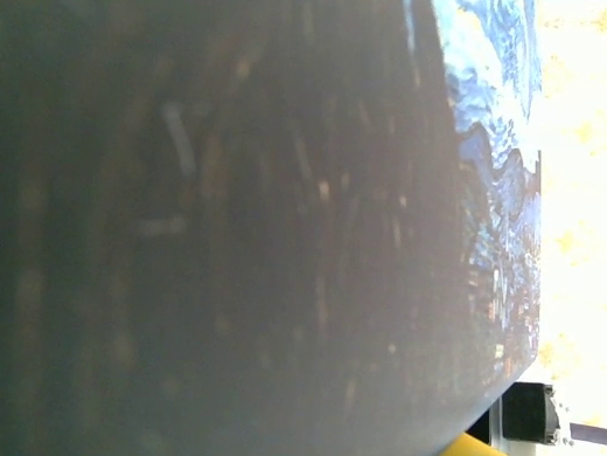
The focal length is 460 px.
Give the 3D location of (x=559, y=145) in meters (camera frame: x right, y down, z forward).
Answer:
(0.330, -0.106, 0.593)

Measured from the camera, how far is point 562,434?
18.1 centimetres

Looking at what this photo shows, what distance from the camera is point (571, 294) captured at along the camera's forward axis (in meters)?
0.57

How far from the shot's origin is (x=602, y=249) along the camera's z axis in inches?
22.05

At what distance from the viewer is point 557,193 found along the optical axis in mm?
588

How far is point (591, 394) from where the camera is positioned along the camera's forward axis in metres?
0.55

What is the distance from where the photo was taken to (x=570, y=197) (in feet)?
1.91

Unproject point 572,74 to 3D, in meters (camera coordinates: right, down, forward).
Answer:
(0.347, -0.198, 0.596)

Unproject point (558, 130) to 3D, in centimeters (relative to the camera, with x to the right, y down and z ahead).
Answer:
(33.0, -12.6, 59.6)

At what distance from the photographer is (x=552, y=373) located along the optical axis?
1.856 ft

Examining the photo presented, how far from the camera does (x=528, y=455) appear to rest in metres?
0.18

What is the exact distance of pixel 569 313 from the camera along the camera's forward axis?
22.31 inches
